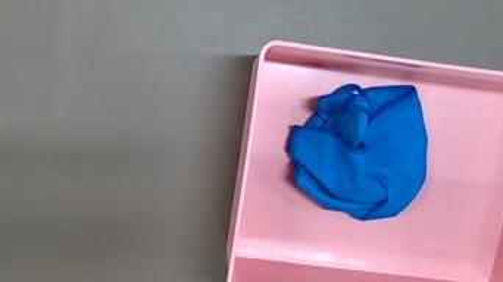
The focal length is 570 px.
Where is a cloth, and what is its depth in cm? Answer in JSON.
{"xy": [358, 153], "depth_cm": 55.1}
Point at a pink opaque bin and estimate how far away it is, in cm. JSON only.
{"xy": [478, 251], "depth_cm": 63.6}
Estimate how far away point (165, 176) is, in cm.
61.6
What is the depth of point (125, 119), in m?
0.605
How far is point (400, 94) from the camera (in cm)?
59.7
